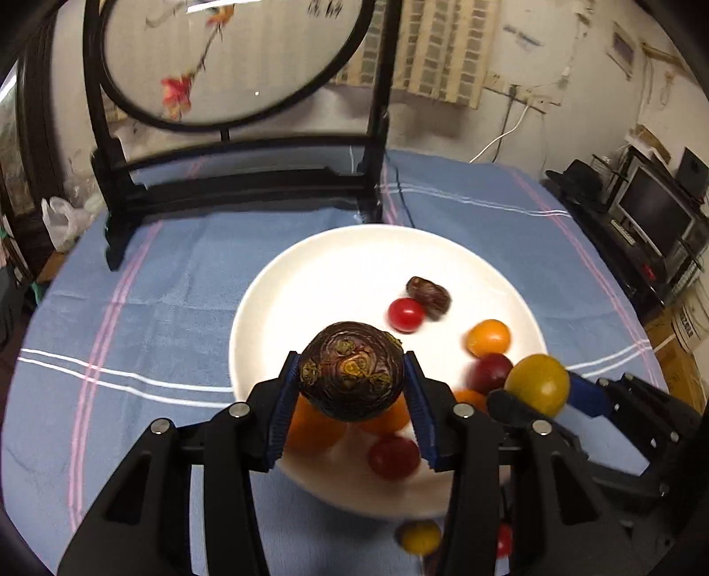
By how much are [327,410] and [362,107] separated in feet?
3.257

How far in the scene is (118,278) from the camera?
0.236 m

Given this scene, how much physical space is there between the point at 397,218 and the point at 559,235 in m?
0.311

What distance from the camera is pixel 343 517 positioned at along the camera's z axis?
0.133 meters

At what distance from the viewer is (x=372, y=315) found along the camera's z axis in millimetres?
238

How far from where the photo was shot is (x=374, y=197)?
0.293 metres

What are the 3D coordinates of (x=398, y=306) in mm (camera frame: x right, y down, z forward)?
(39, 12, 216)

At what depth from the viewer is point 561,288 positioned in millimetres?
294

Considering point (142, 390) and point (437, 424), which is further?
point (142, 390)

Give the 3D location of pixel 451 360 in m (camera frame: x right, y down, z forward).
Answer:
(0.085, 0.058, 0.215)

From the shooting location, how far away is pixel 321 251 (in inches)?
9.98

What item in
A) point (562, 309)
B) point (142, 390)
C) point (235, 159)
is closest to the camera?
point (142, 390)

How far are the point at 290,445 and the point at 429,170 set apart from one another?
48.4 cm

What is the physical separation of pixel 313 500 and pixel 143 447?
0.132 meters

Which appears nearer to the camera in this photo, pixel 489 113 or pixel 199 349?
pixel 199 349

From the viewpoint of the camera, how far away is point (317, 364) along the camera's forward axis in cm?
10.3

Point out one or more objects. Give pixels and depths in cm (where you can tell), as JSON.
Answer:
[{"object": "dark brown water chestnut", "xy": [351, 370]}, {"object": "white plate", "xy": [319, 266], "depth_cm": 25.0}, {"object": "TV shelf", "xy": [656, 213]}]

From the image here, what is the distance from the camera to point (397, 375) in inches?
4.10
